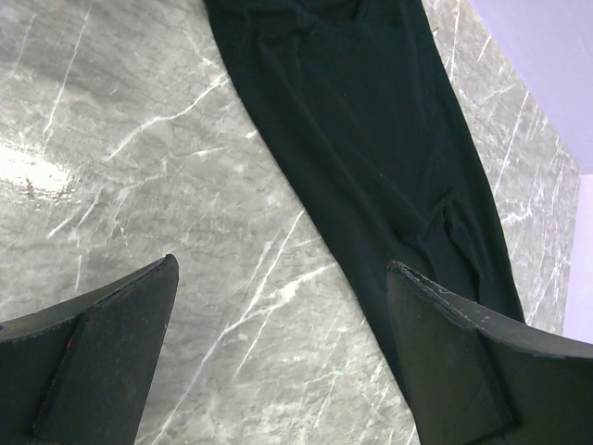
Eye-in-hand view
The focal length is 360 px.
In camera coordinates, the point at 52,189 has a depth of 21 cm.
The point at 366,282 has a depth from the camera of 36 cm.
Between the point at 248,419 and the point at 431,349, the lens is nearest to the point at 431,349.
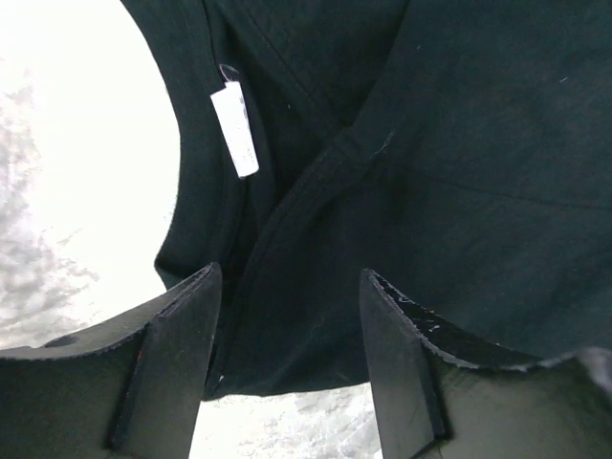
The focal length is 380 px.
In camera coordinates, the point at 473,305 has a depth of 18 cm.
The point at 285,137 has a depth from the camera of 15 cm.
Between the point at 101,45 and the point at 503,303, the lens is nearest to the point at 101,45.
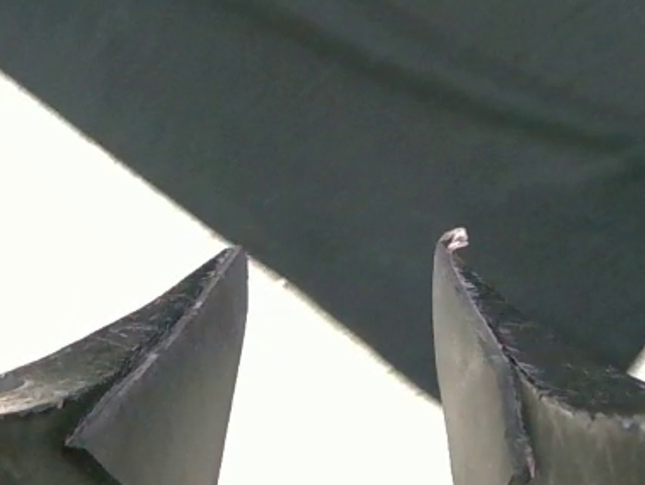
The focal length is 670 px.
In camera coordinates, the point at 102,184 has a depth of 27 cm.
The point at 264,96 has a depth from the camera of 26 cm.
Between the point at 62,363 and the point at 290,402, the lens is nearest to the point at 62,363.
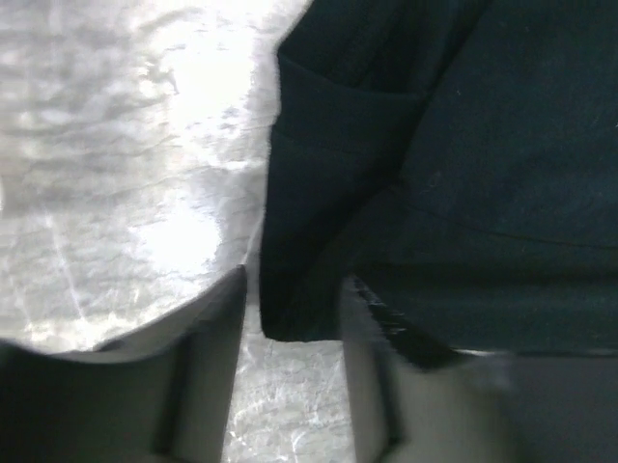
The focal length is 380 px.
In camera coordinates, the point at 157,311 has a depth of 16 cm.
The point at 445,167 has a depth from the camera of 14 cm.
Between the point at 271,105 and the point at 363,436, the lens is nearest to the point at 363,436.
